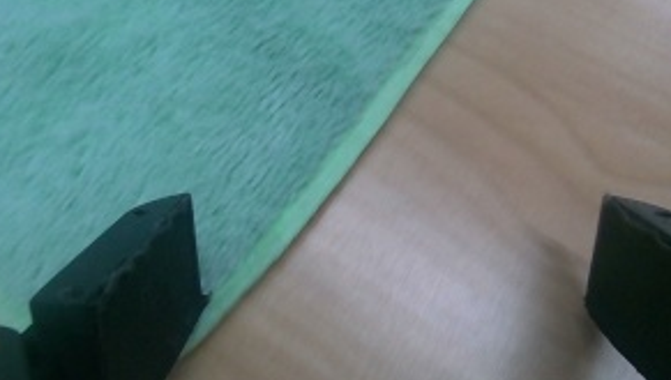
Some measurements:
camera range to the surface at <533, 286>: 105 mm.
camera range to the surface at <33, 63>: 132 mm.
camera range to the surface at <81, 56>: 132 mm.
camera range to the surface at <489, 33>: 132 mm.
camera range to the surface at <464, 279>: 106 mm.
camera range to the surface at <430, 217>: 112 mm.
